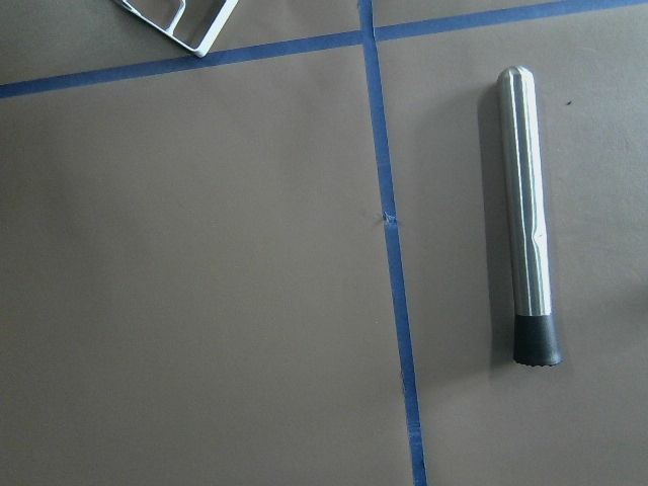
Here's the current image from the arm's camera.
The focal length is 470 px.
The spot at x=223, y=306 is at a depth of 36.1 centimetres.
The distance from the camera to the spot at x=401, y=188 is 34.8 centimetres.
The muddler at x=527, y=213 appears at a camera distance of 32.7 centimetres.
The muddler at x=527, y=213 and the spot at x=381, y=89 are 13.6 centimetres apart.
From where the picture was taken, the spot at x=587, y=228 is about 34.3 centimetres away.
